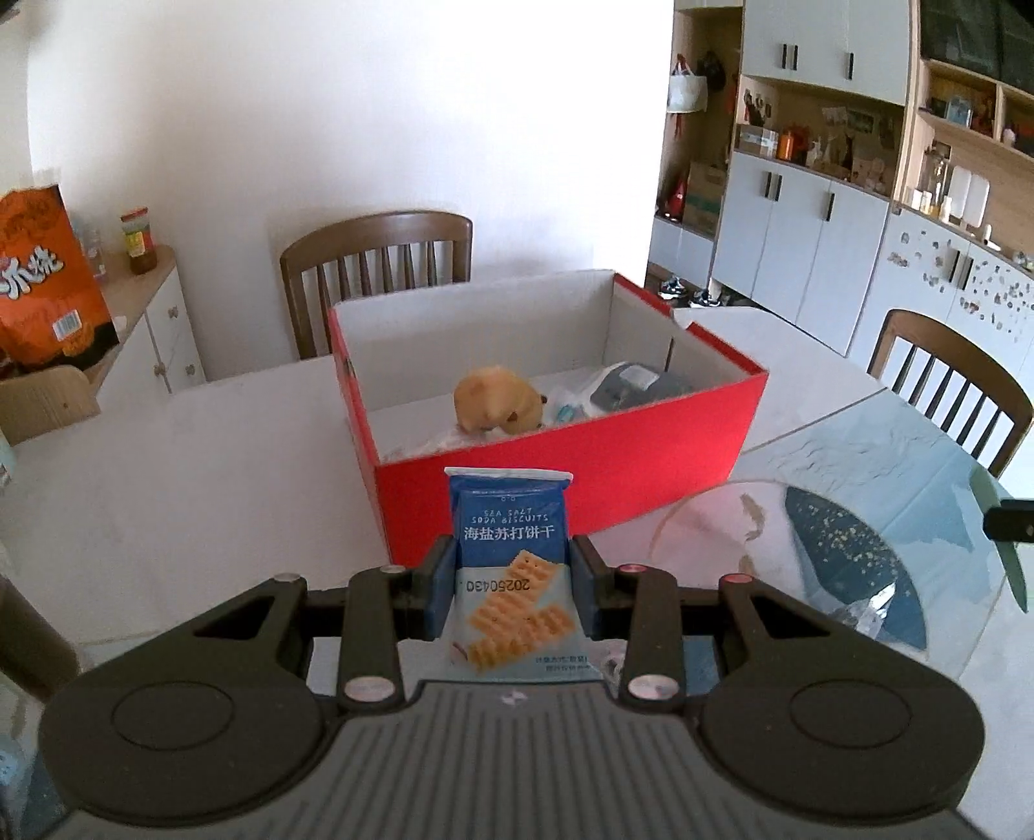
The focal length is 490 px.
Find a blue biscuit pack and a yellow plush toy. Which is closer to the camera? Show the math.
Blue biscuit pack: at (504, 512), depth ≈ 15.1 cm
Yellow plush toy: at (493, 398), depth ≈ 33.0 cm
Comparison: 15.1 < 33.0
Closer: blue biscuit pack
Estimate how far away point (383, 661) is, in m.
0.067
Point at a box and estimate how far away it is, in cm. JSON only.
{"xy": [705, 188], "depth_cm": 240.1}
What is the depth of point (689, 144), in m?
2.556
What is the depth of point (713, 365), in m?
0.361
